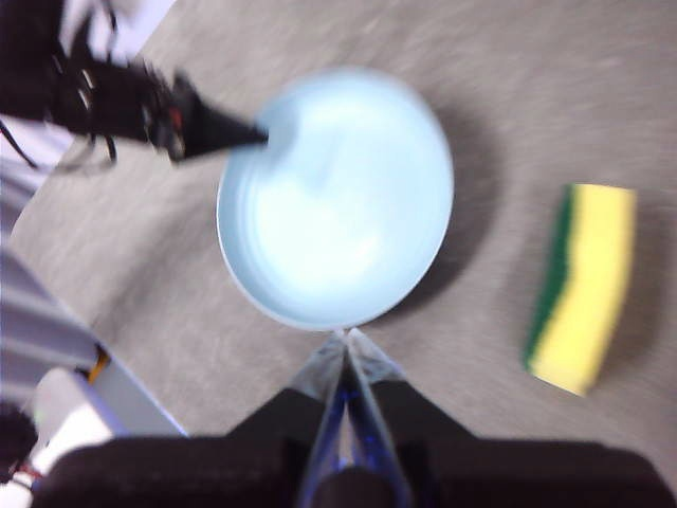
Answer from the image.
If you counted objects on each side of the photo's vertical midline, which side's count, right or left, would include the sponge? Right
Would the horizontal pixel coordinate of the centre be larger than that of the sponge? No
